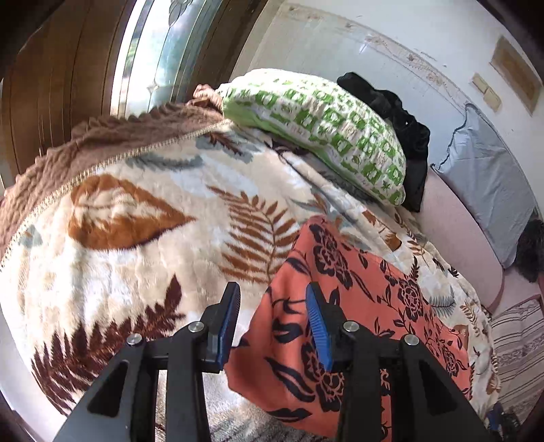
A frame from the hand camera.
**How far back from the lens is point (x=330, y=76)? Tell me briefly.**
I'd say 27.1 inches.

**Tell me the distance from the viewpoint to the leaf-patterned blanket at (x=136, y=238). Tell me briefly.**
Maybe 6.9 inches.

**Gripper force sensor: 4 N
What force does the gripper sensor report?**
4 N

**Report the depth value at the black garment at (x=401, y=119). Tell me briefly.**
The camera is 18.4 inches from the black garment at (x=401, y=119).

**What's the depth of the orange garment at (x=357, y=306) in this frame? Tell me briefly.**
8.1 inches from the camera.

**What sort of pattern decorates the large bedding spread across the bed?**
It has brown and grey leaf shapes on a pale background.

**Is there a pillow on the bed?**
Yes, there is.

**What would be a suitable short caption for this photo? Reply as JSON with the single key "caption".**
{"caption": "A robot gripper above a reddish garment on a bed"}

